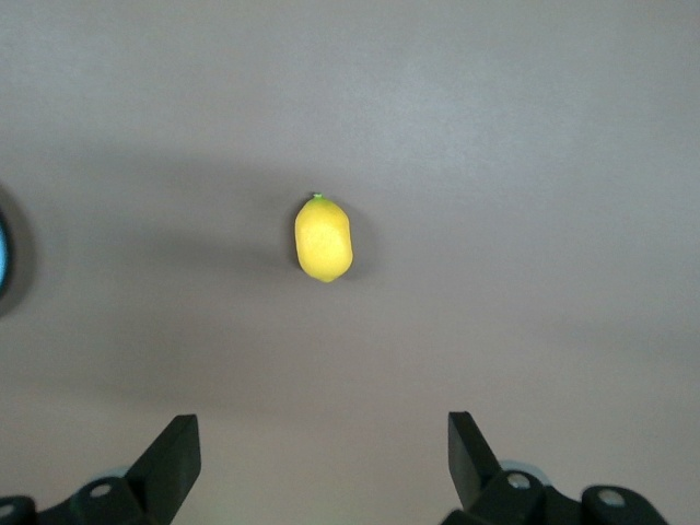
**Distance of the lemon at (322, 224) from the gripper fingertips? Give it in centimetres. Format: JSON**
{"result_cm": 27.4}

